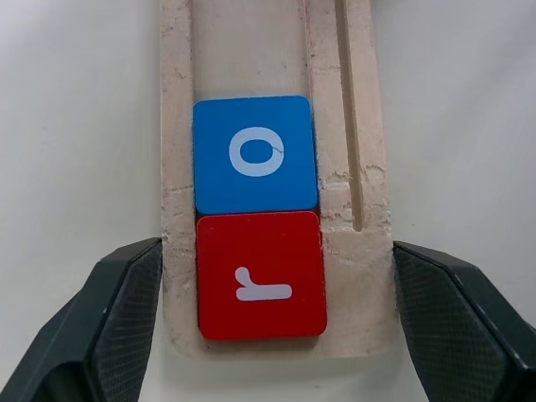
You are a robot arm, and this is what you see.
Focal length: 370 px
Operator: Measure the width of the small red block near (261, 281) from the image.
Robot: My estimate is 32mm.
